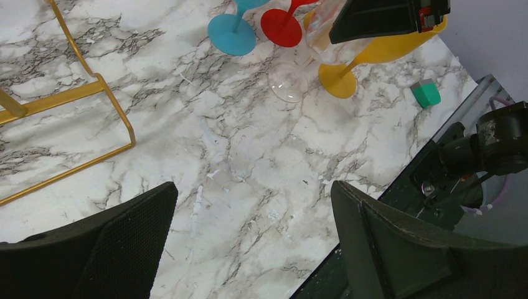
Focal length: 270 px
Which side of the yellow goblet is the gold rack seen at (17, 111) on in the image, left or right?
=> Left.
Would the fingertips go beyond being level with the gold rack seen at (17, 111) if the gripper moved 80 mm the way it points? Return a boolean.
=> False
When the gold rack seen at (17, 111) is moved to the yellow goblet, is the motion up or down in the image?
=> Up.
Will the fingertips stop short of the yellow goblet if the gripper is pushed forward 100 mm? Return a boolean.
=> True
